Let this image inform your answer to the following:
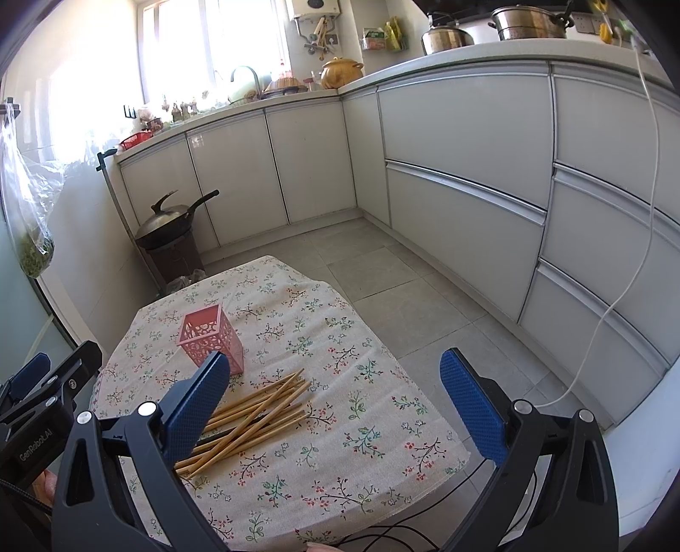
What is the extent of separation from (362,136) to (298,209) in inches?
20.63

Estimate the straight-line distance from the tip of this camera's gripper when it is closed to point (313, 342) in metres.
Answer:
0.320

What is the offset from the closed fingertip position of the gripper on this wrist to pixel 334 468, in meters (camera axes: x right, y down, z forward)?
(-0.003, 0.188, 0.125)

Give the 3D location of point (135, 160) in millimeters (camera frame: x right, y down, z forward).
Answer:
(-995, -599, 917)

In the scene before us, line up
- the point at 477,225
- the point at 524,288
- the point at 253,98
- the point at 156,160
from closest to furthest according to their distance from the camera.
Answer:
the point at 524,288, the point at 477,225, the point at 156,160, the point at 253,98

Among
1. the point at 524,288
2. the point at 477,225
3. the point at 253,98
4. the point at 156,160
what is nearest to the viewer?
the point at 524,288

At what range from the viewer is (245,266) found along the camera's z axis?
27.00 inches

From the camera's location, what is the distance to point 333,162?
4.268 feet

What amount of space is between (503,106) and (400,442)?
658 mm

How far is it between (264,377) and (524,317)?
0.637 m

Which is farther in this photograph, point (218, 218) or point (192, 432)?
point (218, 218)

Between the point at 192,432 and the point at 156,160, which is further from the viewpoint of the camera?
the point at 156,160

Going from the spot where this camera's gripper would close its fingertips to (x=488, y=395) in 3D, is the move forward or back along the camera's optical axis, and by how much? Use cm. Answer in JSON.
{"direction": "back", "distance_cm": 5.5}

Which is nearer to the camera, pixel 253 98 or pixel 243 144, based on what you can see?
pixel 243 144

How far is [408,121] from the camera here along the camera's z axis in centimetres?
74.2

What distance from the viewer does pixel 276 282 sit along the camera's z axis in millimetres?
596

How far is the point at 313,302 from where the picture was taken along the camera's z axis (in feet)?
1.744

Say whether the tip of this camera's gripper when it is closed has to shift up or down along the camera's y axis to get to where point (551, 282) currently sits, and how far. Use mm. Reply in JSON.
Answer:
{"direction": "up", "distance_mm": 33}

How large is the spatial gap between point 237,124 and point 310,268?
2.618 feet

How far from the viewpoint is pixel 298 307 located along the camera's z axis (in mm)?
526

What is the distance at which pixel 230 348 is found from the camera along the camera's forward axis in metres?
0.383

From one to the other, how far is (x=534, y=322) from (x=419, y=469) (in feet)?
1.683

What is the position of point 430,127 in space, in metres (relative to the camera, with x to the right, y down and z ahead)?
(0.286, -0.465, 0.657)

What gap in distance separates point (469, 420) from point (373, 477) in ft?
0.776

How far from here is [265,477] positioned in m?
0.249

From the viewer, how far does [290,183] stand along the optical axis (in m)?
1.290

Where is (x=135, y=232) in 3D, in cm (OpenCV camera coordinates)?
(-103.5, -24.9, 105.1)
